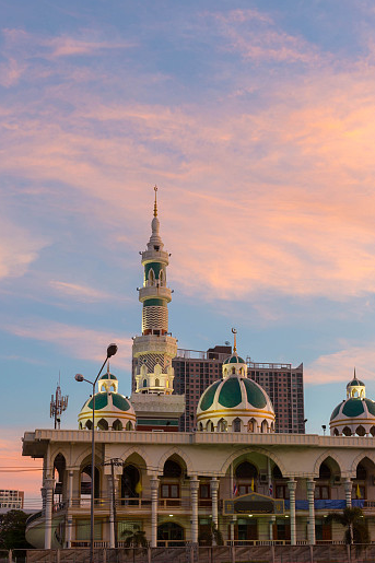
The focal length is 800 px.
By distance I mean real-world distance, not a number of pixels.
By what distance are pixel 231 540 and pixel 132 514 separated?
982 centimetres

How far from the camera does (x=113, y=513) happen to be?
66.5m

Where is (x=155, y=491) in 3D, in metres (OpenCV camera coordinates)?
(-2.93, 19.46, 72.52)

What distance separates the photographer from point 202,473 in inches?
2959

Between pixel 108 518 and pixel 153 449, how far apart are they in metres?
7.63

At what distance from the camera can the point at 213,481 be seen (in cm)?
7495

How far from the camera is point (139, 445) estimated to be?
7407 centimetres

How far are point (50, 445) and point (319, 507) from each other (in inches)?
1045

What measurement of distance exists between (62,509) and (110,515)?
493 centimetres

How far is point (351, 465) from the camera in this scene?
256ft

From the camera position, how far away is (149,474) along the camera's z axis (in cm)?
7294

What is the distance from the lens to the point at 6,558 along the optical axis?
117 feet

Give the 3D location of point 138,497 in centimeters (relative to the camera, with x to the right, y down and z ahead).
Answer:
(-470, 2073, 7493)

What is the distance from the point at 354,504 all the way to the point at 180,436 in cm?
1898

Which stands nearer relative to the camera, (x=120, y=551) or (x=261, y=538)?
(x=120, y=551)

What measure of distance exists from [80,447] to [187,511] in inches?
467

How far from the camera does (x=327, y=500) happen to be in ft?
250

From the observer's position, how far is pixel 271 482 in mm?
77361

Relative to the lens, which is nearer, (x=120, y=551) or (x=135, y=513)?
(x=120, y=551)

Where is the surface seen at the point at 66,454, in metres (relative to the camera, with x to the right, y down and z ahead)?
(-11.25, 16.11, 73.29)

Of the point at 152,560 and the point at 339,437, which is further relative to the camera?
the point at 339,437
